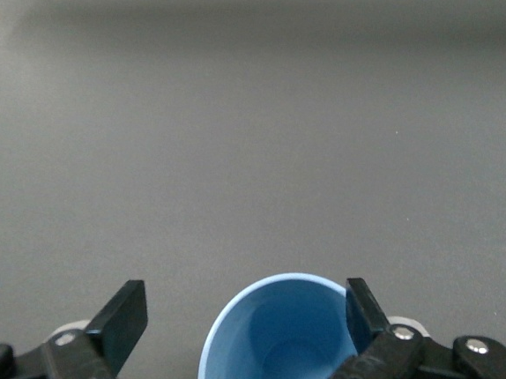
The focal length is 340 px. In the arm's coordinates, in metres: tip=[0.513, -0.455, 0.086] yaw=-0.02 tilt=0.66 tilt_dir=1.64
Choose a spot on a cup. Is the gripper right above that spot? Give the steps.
Cup: at (280, 330)
Spot straight below the gripper: (253, 311)
Gap right in the picture ≈ 0.013 m
Gap up in the picture ≈ -0.005 m
Picture right, in the arm's axes = (cos(yaw), sin(yaw)) = (cos(-0.02), sin(-0.02)) = (1.000, -0.020)
Picture up, in the arm's axes = (-sin(yaw), cos(yaw)) = (0.020, 1.000)
Move = gap right × picture right + gap up × picture up = 0.013 × (1.000, -0.020) + (-0.005) × (0.020, 1.000) = (0.013, -0.005) m
Goal = tip + move = (0.513, -0.455) + (0.013, -0.005) = (0.526, -0.460) m
Length of the move = √(0.013² + (-0.005)²) = 0.014 m
Lined up (within 0.02 m)? 0.014 < 0.02, so yes
